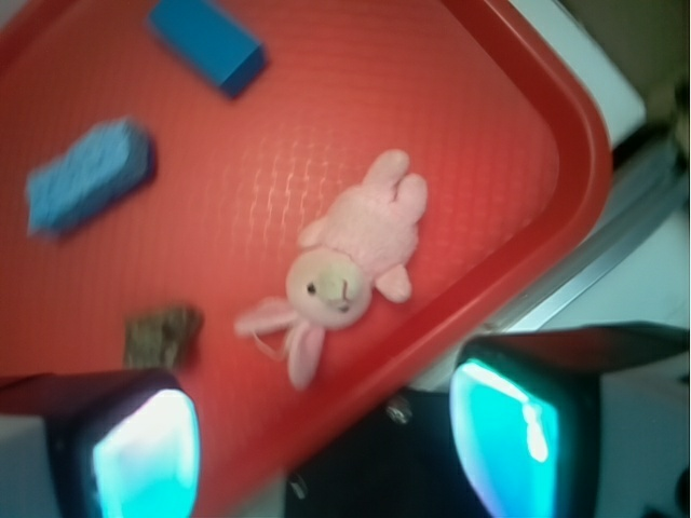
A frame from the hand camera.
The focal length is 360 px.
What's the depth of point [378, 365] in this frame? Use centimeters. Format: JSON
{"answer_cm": 15.5}

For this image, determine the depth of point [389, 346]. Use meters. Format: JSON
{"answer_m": 0.161}

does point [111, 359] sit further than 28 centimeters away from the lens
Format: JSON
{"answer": false}

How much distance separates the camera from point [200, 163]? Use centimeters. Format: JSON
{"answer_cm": 17.7}

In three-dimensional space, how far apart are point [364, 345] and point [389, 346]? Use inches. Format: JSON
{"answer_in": 0.5}

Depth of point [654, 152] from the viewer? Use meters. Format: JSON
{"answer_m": 0.169}

